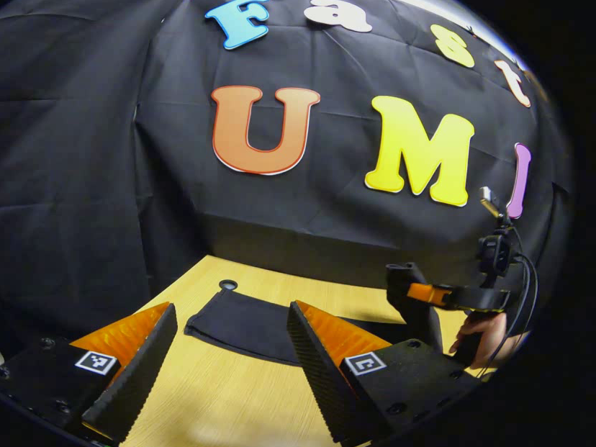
I'm wondering how far the black cloth wall at pixel <68, 167> is from pixel <255, 229>.
60.8 cm
distance camera the black cloth wall at pixel <68, 167>
36.8 cm
What's the z-distance of the jeans at pixel <247, 329> from the camera?
41.5 cm
Depth to pixel <229, 323>, please.
41.6 cm
What is the distance between the jeans at pixel <247, 329> and pixel <420, 201>, measured point to point?
58.0 cm
Tell me if pixel <420, 201> is nearer to the camera than 100 cm. Write 1 for yes and 0 for no.
1
What depth does the camera see pixel <137, 178> at?
62.0 cm
Please compute the straight-line distance between pixel <412, 122> and pixel <137, 178>.
89.2 cm
